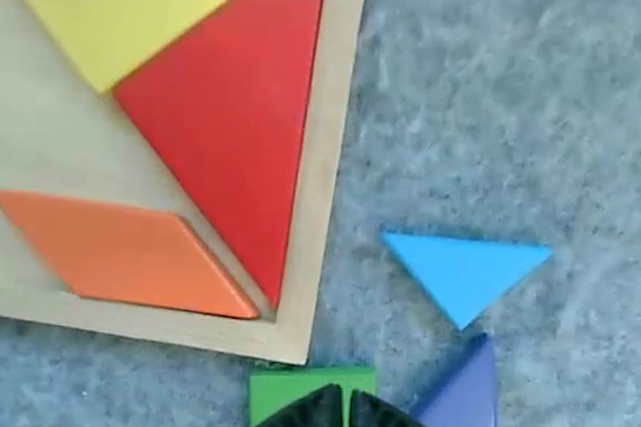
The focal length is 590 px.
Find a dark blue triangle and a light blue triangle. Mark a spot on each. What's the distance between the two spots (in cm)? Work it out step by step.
Dark blue triangle: at (465, 401), depth ~ 16.5 cm
Light blue triangle: at (465, 270), depth ~ 16.0 cm
Offset across the image ~ 3.7 cm
Depth offset = 16.5 - 16.0 = 0.5 cm
Total distance = sqrt(offset across the image**2 + depth offset**2) = sqrt(3.7**2 + 0.5**2) = 3.7 cm
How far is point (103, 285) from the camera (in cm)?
15.5
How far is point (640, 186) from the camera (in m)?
0.167
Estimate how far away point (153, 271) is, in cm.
15.5
